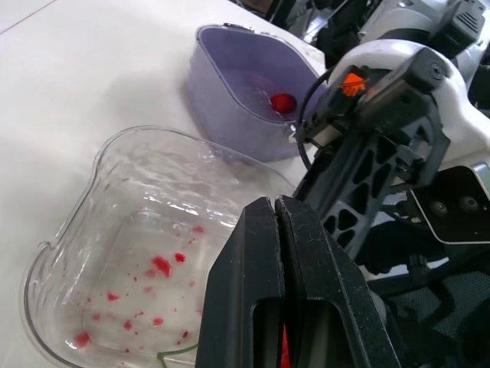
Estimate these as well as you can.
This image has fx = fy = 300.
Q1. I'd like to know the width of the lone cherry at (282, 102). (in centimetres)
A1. 3.3 centimetres

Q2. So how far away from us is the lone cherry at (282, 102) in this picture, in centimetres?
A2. 38.4 centimetres

